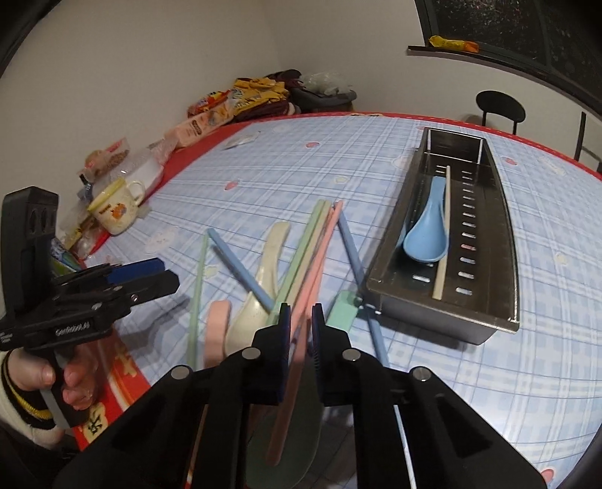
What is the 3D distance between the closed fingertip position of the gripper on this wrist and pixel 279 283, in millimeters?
66

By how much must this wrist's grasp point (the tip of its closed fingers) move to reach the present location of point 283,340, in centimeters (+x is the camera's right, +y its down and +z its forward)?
(-0.8, 0.1, -4.0)

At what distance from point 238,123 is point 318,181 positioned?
1.969 feet

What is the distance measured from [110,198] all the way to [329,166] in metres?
0.39

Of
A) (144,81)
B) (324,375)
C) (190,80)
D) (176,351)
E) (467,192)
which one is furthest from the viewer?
(190,80)

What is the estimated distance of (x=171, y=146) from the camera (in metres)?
0.63

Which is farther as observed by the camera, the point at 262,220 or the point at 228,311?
the point at 262,220

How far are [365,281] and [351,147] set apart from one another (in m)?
0.26

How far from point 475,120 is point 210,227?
1281 mm

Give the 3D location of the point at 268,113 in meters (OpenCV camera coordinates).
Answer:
(-0.120, -0.526, 0.772)

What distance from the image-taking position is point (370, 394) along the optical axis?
0.186ft

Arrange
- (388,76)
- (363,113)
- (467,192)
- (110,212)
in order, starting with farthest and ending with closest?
1. (388,76)
2. (363,113)
3. (110,212)
4. (467,192)

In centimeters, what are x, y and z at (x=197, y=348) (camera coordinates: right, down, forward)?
(-8.4, 8.0, 16.5)

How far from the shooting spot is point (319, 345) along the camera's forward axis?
88 mm

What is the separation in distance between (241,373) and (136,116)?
92.5 centimetres

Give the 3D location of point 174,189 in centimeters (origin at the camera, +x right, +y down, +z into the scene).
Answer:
(-26.0, -12.5, 41.9)

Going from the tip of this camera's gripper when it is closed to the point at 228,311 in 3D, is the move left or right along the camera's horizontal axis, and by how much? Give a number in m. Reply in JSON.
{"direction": "left", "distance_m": 0.057}

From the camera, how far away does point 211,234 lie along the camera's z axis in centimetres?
25.4

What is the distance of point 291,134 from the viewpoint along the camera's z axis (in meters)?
0.46

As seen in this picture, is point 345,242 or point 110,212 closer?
point 345,242

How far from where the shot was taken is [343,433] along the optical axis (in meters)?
0.10

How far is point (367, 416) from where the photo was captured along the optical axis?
48 millimetres

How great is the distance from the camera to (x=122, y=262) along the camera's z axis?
286mm

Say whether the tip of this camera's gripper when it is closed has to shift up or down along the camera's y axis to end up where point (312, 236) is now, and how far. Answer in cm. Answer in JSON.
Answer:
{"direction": "up", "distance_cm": 4.9}

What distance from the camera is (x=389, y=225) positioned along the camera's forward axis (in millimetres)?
208

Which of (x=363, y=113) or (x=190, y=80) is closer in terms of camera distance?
(x=363, y=113)

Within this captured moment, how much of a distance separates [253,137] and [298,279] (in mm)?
462
